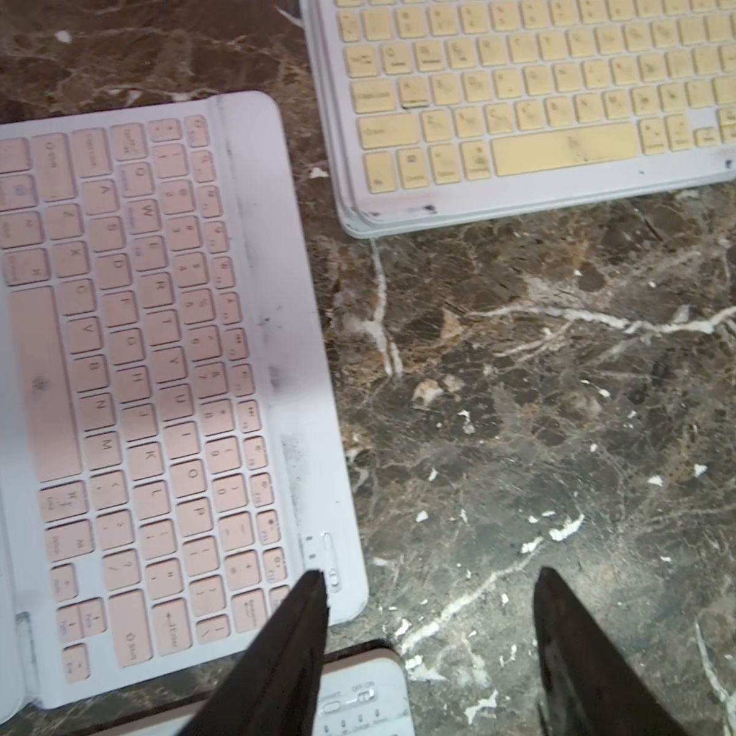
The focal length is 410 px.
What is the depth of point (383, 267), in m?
0.22
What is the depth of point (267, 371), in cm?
19.9
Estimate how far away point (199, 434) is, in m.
0.20
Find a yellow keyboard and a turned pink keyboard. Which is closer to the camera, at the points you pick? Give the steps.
Yellow keyboard: at (463, 93), depth ≈ 21.5 cm
Turned pink keyboard: at (156, 476), depth ≈ 19.1 cm
Depths: 19.1 < 21.5
Closer: turned pink keyboard
